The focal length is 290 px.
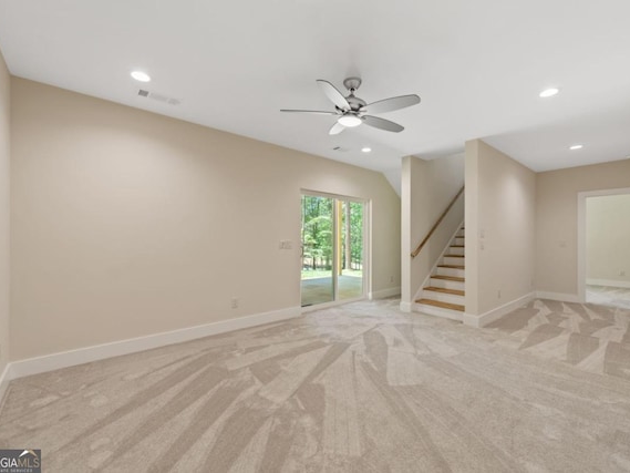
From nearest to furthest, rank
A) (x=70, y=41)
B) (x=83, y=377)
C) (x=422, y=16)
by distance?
(x=422, y=16) → (x=70, y=41) → (x=83, y=377)

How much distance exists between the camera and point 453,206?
6411 millimetres

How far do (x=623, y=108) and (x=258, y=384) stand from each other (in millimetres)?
4757

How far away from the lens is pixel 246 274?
167 inches

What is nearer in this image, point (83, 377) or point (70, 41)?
point (70, 41)

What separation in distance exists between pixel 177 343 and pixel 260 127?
9.44 feet

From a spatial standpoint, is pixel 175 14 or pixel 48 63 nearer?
pixel 175 14

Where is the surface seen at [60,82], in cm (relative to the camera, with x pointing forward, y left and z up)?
(284, 239, 145)

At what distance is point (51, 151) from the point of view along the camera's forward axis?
2.89 metres

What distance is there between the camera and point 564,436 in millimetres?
1823

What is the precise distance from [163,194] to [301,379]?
261 centimetres

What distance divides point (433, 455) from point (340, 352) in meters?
1.60

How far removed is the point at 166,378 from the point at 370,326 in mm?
2636

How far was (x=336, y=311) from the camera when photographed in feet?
16.7

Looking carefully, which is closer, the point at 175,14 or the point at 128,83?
the point at 175,14

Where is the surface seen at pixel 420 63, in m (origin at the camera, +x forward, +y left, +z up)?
(2.38, -0.87, 1.42)

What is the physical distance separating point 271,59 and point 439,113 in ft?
6.67

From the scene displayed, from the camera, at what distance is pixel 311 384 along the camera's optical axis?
2.53 meters

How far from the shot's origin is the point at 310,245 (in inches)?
208

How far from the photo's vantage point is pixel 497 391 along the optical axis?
239 centimetres

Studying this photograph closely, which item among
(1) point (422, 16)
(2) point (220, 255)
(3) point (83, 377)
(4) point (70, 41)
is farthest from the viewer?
(2) point (220, 255)

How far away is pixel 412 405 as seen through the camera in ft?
7.21

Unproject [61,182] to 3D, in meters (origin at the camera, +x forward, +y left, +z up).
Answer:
(2.94, 2.47, 0.53)
